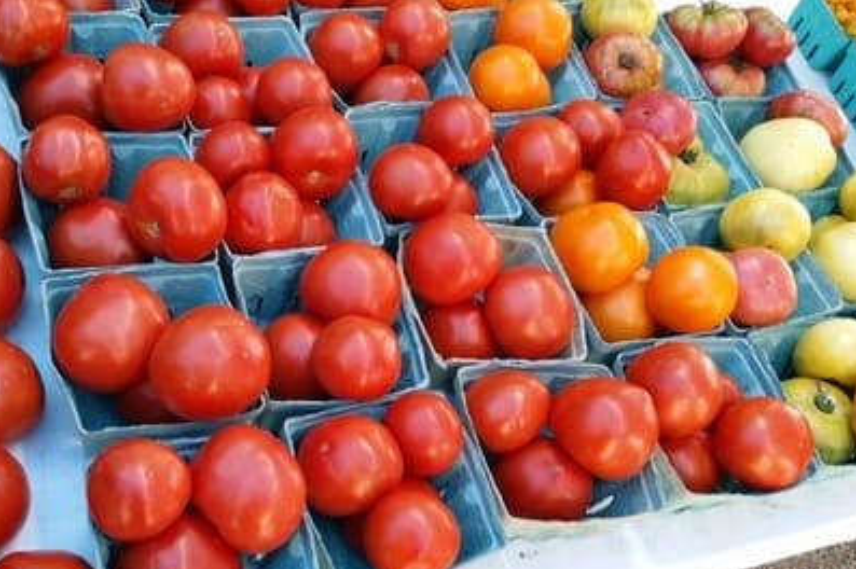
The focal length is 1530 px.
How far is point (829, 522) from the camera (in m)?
1.138
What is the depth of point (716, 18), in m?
1.398
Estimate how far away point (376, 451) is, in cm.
98.6
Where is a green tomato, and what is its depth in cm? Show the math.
Pixel: (824, 417)
Opposite edges: (801, 378), (850, 460)
Size in pixels = √((850 - 801)² + (460 - 378)²) = 96 px
Actual size ≈ 7.3 cm
Distance from the camera = focal length · actual size / size in pixels = 1530 · 7.3 / 96 = 116.3 cm
